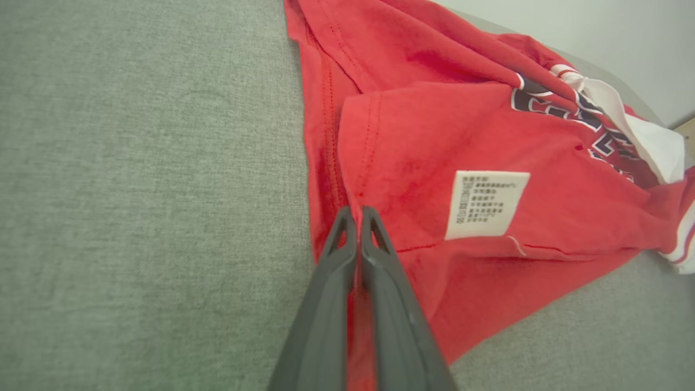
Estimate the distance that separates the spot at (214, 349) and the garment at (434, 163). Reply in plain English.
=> Approximately 13.4 cm.
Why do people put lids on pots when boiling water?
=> A lid traps heat, so the water boils faster and uses less energy.
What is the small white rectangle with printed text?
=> A clothing care label
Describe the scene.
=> A robot gripper reaches over a greyish-green fabric surface towards a crumpled red garment. The garment has dark lettering with white outlines, white trim and a white label with printed text. A pale surface is visible in the upper right background.
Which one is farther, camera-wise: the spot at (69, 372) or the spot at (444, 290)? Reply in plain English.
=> The spot at (444, 290) sits farther back.
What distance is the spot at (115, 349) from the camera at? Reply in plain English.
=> I'd say 8.2 cm.
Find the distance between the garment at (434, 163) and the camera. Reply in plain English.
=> The camera is 14.6 cm from the garment at (434, 163).
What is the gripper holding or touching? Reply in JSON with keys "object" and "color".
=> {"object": "garment", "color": "red"}
